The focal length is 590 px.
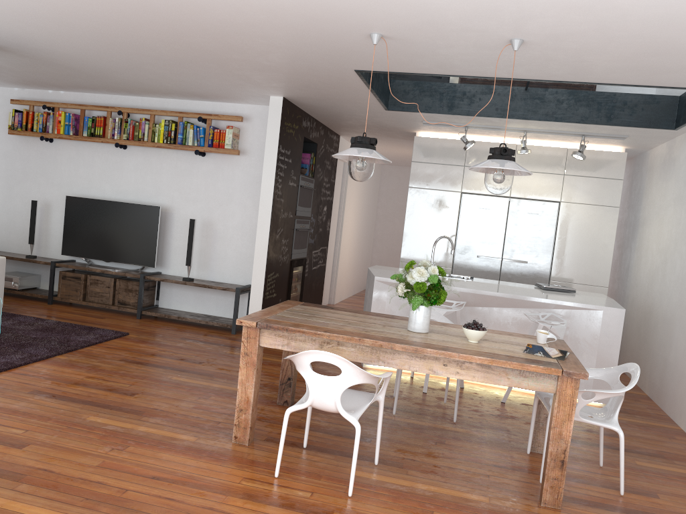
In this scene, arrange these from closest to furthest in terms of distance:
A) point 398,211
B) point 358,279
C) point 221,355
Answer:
1. point 221,355
2. point 358,279
3. point 398,211

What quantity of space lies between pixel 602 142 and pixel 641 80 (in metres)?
2.69

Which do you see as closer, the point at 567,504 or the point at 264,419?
the point at 567,504

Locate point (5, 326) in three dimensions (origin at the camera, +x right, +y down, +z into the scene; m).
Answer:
(-3.16, 0.65, 5.55)

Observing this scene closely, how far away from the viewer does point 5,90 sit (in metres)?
7.32

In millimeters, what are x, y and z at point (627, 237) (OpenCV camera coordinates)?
(3466, -241, 7241)

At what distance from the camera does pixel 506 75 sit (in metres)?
4.23

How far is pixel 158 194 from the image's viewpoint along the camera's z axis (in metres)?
6.90

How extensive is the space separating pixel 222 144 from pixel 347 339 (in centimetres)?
394

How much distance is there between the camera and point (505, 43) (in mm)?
3537

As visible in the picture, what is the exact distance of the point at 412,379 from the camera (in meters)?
5.31

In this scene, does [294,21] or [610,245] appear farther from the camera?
[610,245]

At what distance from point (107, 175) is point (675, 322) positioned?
6184 mm

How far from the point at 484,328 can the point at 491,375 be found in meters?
0.38

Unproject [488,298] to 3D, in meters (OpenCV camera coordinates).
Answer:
(1.27, 0.37, 5.21)

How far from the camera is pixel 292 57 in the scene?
4.40 m

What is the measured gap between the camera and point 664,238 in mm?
5784

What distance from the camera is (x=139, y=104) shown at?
22.7 ft

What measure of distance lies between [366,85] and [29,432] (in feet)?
11.6

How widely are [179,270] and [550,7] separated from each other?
5.12 meters

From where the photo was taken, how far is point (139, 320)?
656 cm

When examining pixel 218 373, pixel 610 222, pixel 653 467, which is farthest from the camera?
pixel 610 222

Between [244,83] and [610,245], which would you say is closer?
[244,83]
